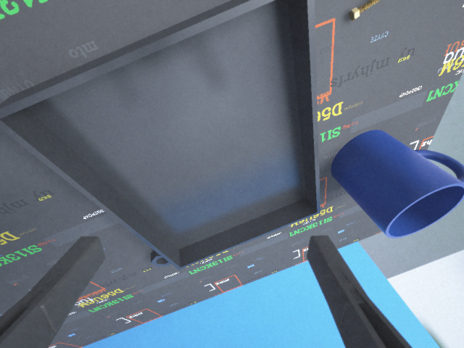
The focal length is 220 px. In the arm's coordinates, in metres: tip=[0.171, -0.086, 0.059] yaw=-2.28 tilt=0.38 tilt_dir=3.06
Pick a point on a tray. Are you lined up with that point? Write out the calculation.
Tray: pixel (189, 128)
Where the gripper would land: (187, 137)
Offset right in the picture ≈ 0.003 m
Offset up in the picture ≈ 0.008 m
Picture right, in the arm's axes = (cos(yaw), sin(yaw)) = (cos(-2.28), sin(-2.28)) = (-0.651, -0.759)
Picture up, in the arm's axes = (-sin(yaw), cos(yaw)) = (0.759, -0.651)
Move = offset right × picture right + offset up × picture up = 0.003 × (-0.651, -0.759) + 0.008 × (0.759, -0.651) = (0.004, -0.007) m
New position = tip + move = (0.171, -0.086) + (0.004, -0.007) = (0.175, -0.093) m
Distance to move = √(0.004² + (-0.007)²) = 0.008 m
Lined up (within 0.02 m)? 0.008 < 0.02, so yes
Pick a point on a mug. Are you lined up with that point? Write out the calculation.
Mug: pixel (398, 182)
Where the gripper would land: (187, 137)
Offset right in the picture ≈ 0.172 m
Offset up in the picture ≈ -0.029 m
Picture right, in the arm's axes = (cos(yaw), sin(yaw)) = (cos(-2.28), sin(-2.28)) = (-0.651, -0.759)
Picture up, in the arm's axes = (-sin(yaw), cos(yaw)) = (0.759, -0.651)
Move = offset right × picture right + offset up × picture up = 0.172 × (-0.651, -0.759) + (-0.029) × (0.759, -0.651) = (-0.134, -0.112) m
New position = tip + move = (0.171, -0.086) + (-0.134, -0.112) = (0.037, -0.198) m
Distance to move = √((-0.134)² + (-0.112)²) = 0.175 m
Lined up (within 0.02 m)? 0.175 ≥ 0.02, so no
